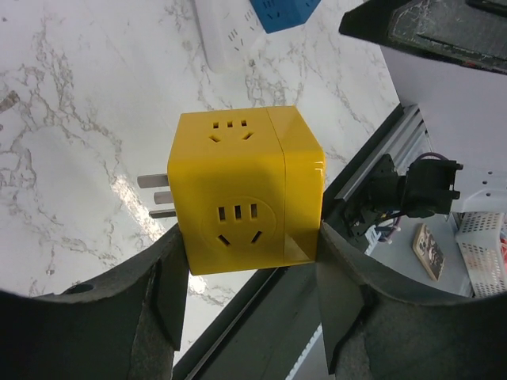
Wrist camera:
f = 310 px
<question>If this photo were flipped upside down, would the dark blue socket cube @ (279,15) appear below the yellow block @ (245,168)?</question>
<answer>Yes.</answer>
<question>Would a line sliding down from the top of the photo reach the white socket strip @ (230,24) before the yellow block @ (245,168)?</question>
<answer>Yes.</answer>
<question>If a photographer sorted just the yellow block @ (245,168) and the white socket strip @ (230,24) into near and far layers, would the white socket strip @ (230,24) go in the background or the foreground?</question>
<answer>The background.</answer>
